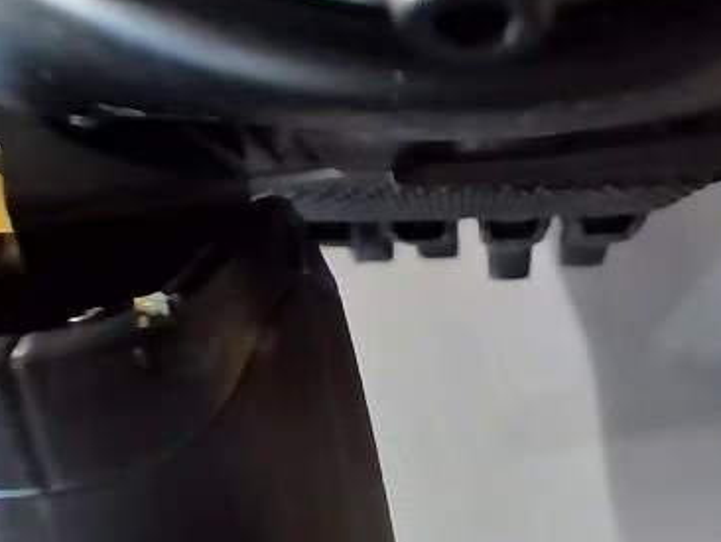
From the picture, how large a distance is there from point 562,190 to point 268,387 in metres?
0.044

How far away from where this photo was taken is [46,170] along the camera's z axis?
6.9 centimetres

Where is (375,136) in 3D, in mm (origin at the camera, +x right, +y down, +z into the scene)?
(2, -14, 62)

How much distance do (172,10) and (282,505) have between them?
50 mm

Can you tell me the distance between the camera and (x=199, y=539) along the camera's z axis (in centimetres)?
5.9

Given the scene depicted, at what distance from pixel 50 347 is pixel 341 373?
0.113 ft

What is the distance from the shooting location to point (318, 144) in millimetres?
65

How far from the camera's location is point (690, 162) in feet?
0.209

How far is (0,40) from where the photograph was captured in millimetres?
61

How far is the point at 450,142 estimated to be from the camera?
0.067 meters

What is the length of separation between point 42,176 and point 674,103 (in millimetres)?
66

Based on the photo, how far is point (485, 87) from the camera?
5.6 centimetres

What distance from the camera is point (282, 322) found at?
0.070 metres

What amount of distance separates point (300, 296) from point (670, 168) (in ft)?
0.148

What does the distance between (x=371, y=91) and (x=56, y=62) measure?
0.031 metres

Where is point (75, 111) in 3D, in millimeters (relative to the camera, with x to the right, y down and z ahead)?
(-30, -17, 68)

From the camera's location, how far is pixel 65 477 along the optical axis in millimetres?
58

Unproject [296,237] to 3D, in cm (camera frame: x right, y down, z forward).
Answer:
(-0.8, -0.4, 7.6)
